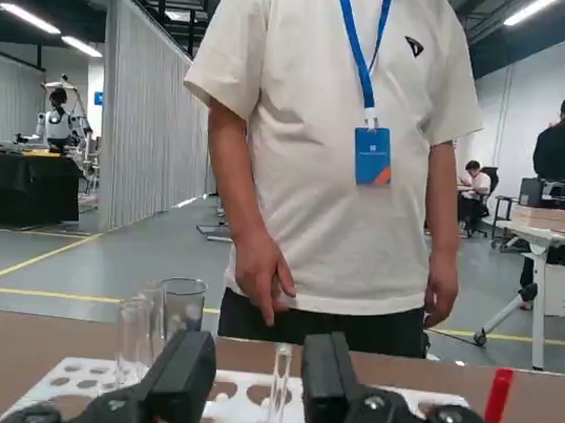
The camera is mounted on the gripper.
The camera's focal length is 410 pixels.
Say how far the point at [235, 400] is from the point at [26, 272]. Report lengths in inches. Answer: 129.6in
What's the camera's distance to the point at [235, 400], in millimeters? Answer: 197mm
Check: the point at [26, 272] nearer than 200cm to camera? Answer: No
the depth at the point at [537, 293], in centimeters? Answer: 195.2cm
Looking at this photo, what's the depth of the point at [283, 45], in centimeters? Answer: 62.7cm
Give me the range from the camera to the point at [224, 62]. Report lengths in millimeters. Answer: 627mm
